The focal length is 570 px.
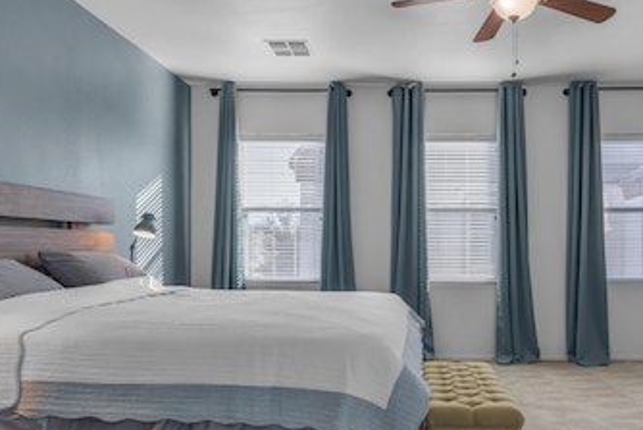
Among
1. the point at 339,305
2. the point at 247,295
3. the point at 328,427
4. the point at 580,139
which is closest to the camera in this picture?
the point at 328,427

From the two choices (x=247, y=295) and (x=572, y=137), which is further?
(x=572, y=137)

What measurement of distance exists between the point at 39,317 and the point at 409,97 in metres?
3.96

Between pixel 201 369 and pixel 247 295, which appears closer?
pixel 201 369

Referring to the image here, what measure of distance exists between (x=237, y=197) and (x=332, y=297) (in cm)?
259

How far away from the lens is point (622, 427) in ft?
10.2

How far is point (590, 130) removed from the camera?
5.11 m

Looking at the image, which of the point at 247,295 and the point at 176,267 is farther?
the point at 176,267

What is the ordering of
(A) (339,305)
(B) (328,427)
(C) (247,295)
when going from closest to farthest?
(B) (328,427) → (A) (339,305) → (C) (247,295)

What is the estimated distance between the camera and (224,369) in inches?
78.7

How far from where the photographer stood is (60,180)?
377cm

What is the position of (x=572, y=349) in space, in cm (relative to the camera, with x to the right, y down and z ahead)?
(237, 127, 501)

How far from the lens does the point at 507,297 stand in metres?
5.11

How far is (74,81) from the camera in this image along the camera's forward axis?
3.91m

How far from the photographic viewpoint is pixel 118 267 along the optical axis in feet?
12.0

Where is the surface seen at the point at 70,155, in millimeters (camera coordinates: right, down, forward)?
(-1532, -358, 3857)

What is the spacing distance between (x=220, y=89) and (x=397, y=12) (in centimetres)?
237

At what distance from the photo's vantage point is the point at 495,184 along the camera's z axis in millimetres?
5389

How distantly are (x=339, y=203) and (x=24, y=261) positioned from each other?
2774mm

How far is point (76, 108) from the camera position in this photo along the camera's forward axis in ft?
12.9

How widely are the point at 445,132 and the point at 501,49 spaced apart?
3.90 feet

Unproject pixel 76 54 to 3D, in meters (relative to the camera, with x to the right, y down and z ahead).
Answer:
(-1.51, -0.99, 3.93)

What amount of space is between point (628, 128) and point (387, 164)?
2348 millimetres
